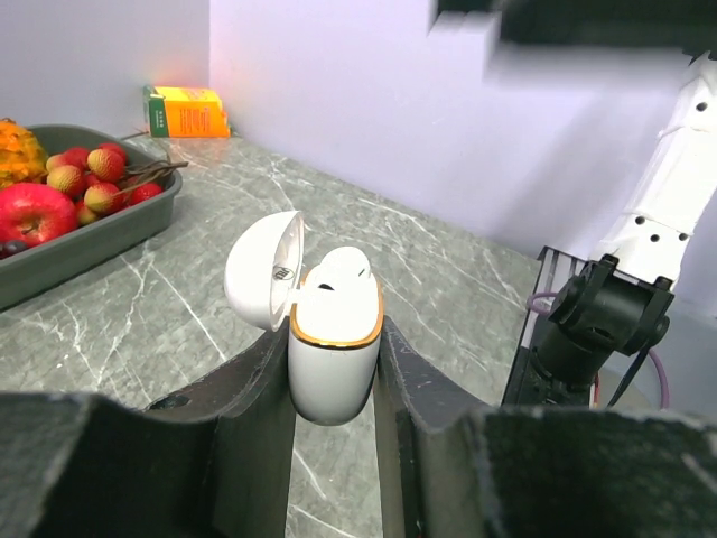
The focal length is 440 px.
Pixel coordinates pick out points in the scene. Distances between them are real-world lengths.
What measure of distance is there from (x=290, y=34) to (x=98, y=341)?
59.8cm

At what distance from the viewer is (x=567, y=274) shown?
0.673 meters

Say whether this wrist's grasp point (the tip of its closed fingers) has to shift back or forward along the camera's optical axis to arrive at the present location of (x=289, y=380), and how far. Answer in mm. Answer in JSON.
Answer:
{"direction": "back", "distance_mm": 37}

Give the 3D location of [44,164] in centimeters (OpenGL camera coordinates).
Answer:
(-38.0, 13.1, -52.7)

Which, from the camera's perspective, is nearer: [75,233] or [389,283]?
[75,233]

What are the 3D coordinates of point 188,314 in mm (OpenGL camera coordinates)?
(-176, -45, -458)

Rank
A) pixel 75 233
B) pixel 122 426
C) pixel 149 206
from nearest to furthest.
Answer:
pixel 122 426 → pixel 75 233 → pixel 149 206

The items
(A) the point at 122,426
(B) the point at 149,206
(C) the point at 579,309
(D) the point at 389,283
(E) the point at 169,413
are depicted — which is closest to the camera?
(A) the point at 122,426

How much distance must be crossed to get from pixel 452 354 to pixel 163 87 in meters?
0.701

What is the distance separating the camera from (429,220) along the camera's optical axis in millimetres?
728

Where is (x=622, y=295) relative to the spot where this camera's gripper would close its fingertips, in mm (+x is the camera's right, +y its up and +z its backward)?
(232, -2, -221)

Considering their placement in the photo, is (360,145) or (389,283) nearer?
(389,283)

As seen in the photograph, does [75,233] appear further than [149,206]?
No

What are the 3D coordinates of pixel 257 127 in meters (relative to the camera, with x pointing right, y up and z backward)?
(-0.199, 0.288, -0.871)

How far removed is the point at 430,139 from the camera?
722 millimetres

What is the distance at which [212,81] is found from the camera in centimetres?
87.3

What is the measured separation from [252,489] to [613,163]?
691mm

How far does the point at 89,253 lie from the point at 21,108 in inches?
13.45

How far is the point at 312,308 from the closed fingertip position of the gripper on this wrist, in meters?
0.042

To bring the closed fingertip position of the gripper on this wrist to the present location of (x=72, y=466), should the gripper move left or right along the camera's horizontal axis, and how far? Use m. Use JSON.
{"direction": "left", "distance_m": 0.016}

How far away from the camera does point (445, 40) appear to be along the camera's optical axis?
0.644 metres

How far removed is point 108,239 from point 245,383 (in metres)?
0.465

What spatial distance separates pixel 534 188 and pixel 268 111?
50.9 centimetres

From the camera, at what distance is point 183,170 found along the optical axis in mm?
699

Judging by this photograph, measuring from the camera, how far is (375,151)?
77.6cm

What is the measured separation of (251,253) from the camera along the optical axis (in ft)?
0.334

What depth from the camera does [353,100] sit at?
0.751 metres
